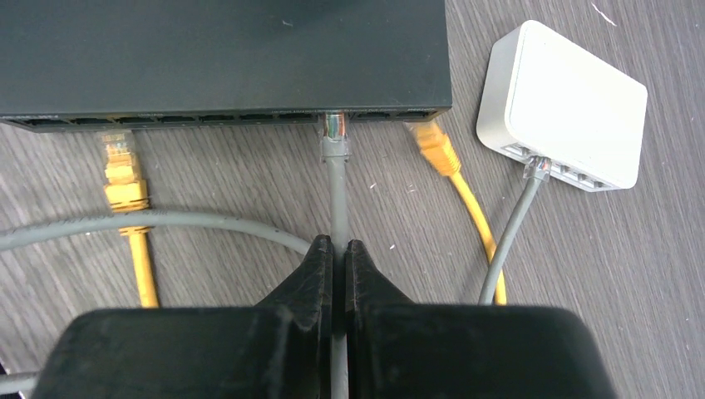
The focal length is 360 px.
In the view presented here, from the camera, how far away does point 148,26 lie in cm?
11.4

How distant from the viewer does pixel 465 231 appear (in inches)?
8.22

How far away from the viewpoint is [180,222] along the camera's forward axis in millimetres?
159

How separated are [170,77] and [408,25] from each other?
0.09 meters

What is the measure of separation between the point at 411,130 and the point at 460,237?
6.8 cm

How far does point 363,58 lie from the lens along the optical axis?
0.420 ft

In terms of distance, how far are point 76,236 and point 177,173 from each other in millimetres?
48

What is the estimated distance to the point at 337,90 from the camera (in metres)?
0.13

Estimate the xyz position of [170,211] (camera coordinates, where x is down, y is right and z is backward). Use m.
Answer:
(0.003, -0.079, -0.158)

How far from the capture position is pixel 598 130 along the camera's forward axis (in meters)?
0.21

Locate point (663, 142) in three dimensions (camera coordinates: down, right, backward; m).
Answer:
(-0.045, 0.230, -0.259)

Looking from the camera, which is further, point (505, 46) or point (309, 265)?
point (505, 46)

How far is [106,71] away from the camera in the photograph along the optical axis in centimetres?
11.2

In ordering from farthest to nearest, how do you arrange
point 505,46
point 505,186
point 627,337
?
point 627,337 → point 505,186 → point 505,46

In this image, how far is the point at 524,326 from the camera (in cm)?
3.3

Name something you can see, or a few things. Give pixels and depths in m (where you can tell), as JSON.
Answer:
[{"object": "black switch", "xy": [225, 58], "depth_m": 0.119}, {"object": "grey cable", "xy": [337, 196]}, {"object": "small white box", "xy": [564, 104], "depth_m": 0.197}]

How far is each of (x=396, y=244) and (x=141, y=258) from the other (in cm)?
12.2

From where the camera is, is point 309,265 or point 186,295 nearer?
point 309,265
